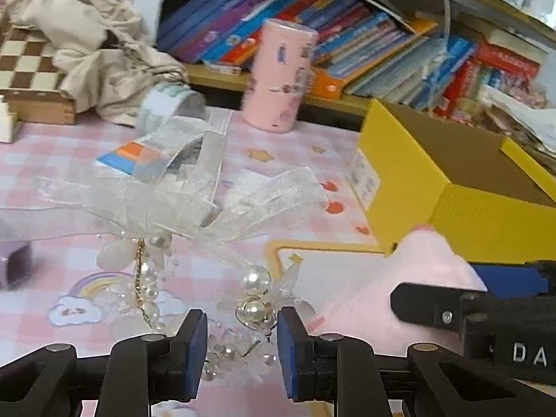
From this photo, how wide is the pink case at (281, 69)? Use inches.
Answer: Around 3.4 inches across.
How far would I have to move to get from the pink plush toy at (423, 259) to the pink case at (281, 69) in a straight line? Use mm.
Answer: Around 473 millimetres.
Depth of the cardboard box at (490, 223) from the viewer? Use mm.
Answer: 366 millimetres.
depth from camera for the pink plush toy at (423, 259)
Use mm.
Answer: Close to 204 millimetres.
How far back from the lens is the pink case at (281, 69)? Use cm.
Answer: Around 61.2 centimetres.
